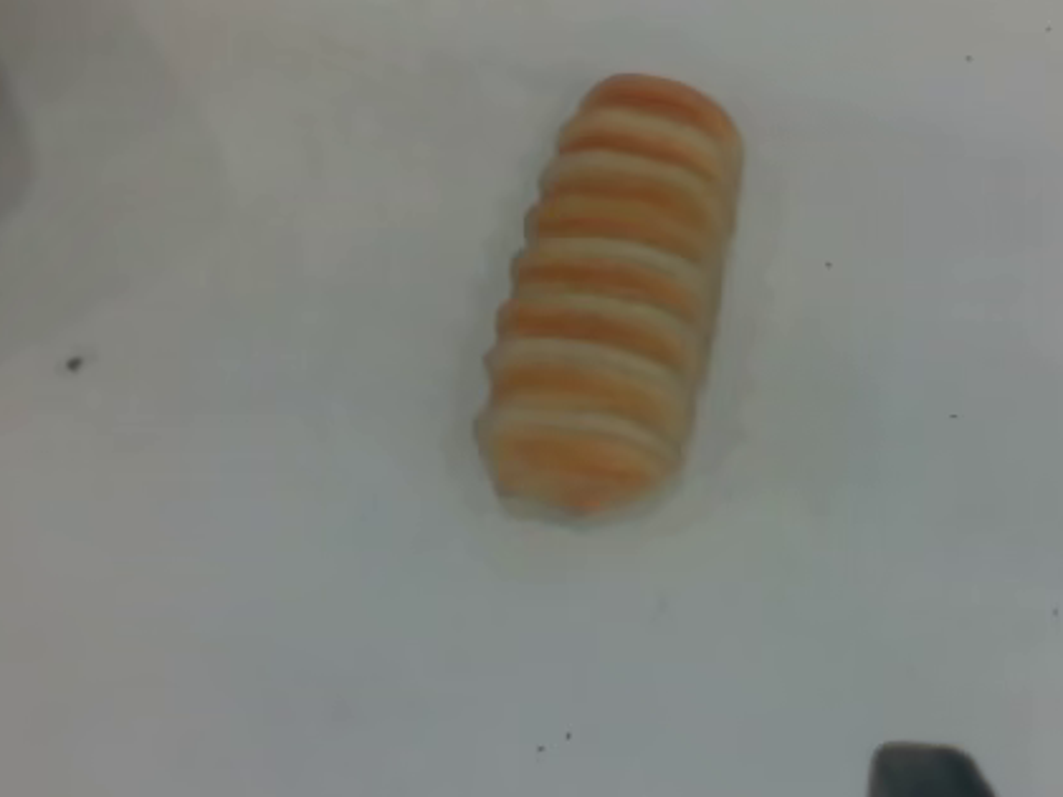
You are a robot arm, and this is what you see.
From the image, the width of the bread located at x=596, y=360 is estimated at 0.06 m.
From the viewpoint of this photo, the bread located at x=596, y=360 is 0.44 m away.
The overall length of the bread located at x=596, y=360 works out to 0.14 m.
